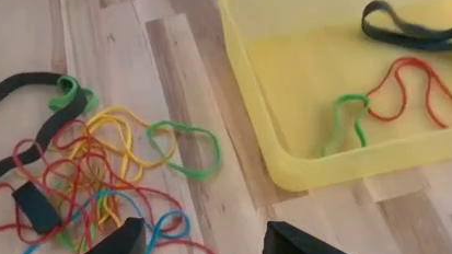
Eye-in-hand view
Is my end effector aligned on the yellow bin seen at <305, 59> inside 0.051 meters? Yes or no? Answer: No.
